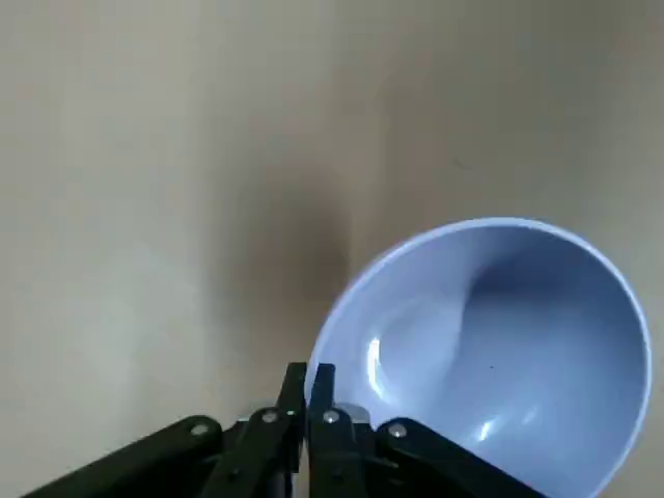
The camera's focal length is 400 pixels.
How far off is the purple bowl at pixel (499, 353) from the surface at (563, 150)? Approximately 15.9 centimeters
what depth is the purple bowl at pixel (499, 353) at Approximately 17.8 centimeters
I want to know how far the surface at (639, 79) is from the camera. Approximately 25.7 centimeters
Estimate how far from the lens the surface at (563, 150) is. Approximately 26.1 centimeters
